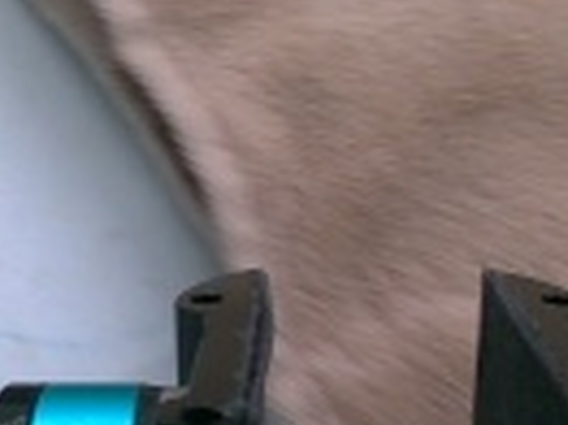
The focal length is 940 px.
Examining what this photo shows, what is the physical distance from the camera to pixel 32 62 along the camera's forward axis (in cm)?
17.4

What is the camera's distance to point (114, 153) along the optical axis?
6.45 inches

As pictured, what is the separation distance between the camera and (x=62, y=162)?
0.531 ft

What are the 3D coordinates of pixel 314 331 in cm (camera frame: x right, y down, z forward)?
(0.4, 1.7, 13.4)

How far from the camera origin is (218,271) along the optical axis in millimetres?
148

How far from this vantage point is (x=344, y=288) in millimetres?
141

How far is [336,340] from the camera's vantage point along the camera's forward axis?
5.26 inches

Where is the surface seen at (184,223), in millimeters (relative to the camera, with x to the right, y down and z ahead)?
(-16, 2, 155)

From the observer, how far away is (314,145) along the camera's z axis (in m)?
0.162

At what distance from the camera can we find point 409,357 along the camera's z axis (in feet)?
0.437

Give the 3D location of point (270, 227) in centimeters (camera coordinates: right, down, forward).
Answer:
(-0.2, 0.3, 14.6)

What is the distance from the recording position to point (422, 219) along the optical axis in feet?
0.511
